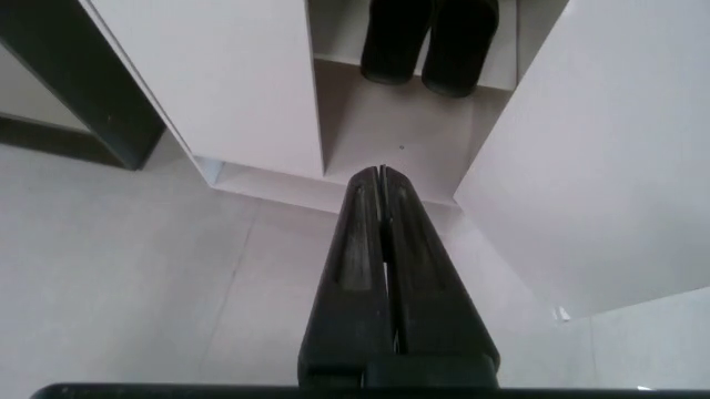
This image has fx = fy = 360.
[INFO] measured depth of point column 479, row 296 (cm): 67.4
[INFO] d(point column 287, row 350, point column 164, row 375) (cm): 22.0
[INFO] point column 287, row 350 z distance from camera (cm): 65.2
[INFO] lens-to-point column 486, row 251 distance (cm): 70.4
[INFO] depth of point column 164, row 375 (cm): 64.0
[INFO] distance camera to point column 184, row 375 (cm): 64.0
